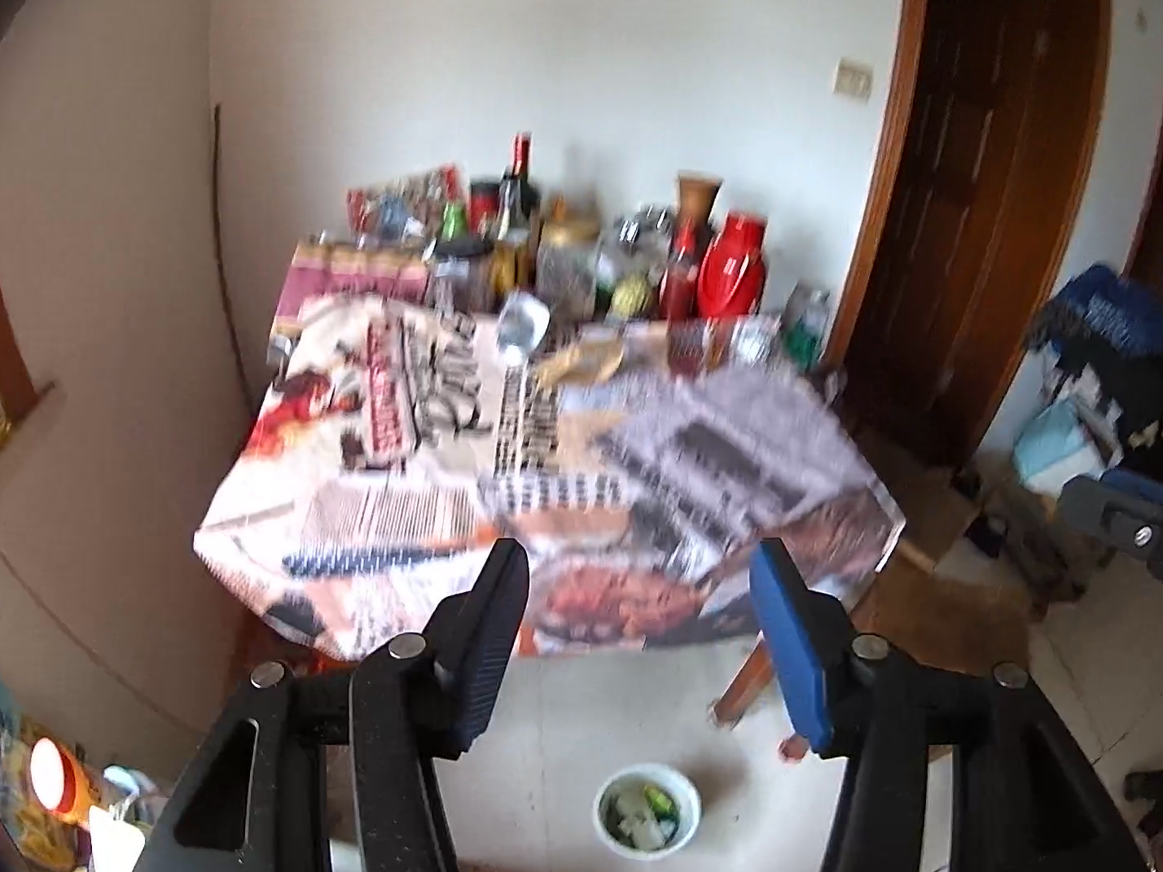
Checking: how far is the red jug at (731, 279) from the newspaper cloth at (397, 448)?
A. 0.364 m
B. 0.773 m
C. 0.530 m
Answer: C
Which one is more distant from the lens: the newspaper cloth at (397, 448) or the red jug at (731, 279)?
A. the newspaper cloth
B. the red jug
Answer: B
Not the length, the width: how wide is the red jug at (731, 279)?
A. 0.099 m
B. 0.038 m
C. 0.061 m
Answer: A
